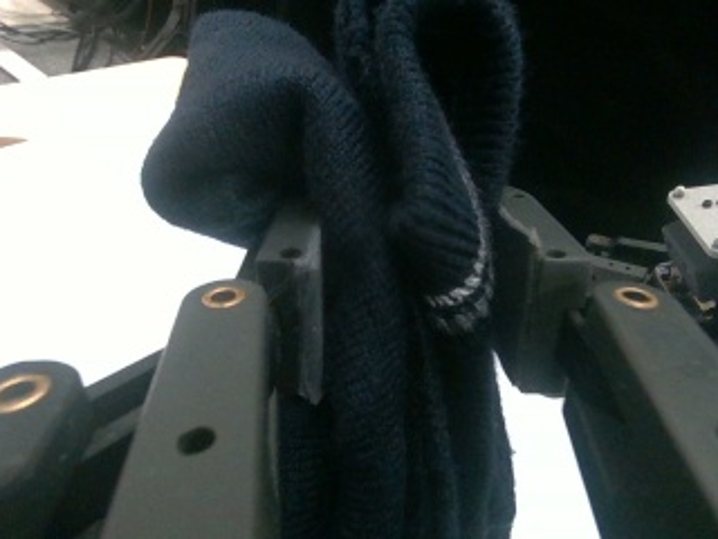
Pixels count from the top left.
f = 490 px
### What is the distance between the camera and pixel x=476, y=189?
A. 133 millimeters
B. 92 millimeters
B.

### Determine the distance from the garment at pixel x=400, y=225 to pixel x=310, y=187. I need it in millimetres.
18 millimeters.

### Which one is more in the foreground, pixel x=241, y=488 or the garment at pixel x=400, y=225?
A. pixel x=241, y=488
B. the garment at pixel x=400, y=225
A.

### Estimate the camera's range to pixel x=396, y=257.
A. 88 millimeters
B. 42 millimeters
A.

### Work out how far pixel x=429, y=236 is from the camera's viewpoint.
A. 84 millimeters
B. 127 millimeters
A.

